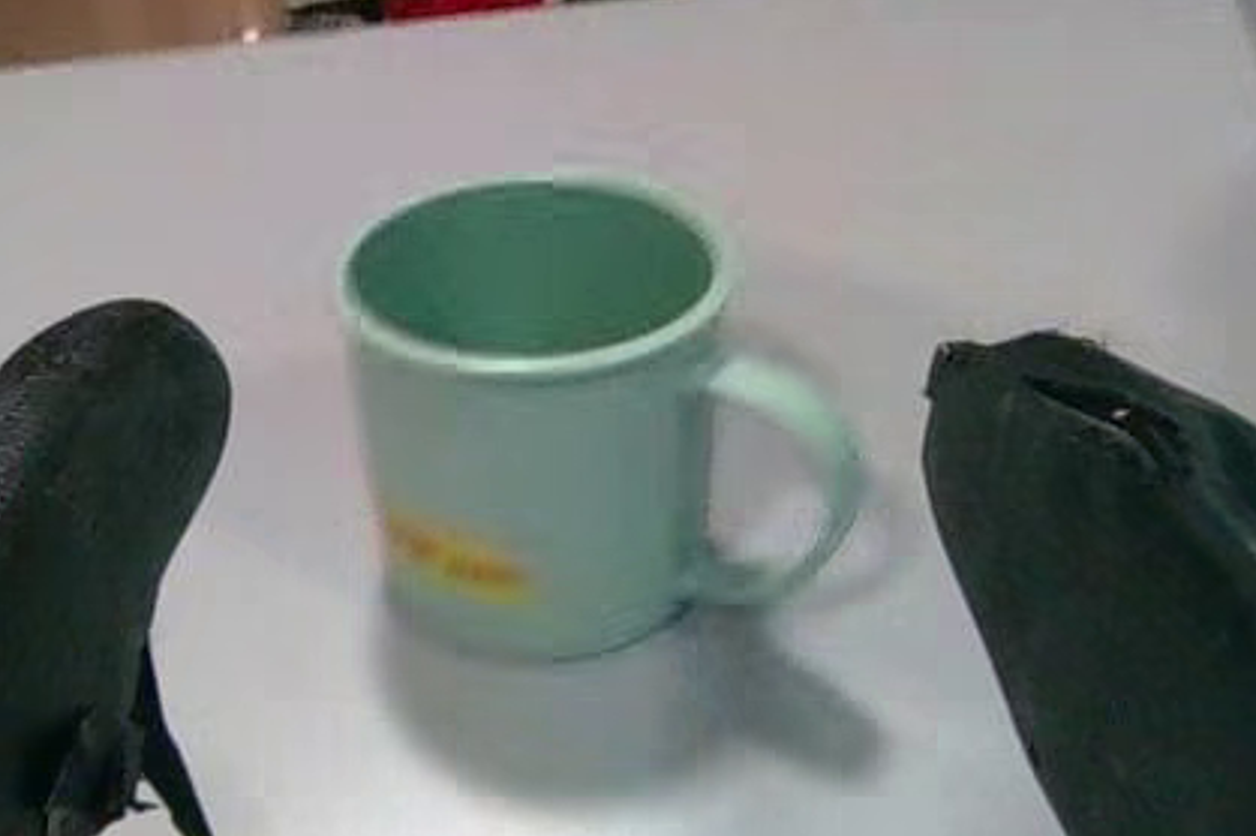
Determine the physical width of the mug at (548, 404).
roughly 9 cm
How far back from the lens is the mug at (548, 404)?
Close to 23 cm.
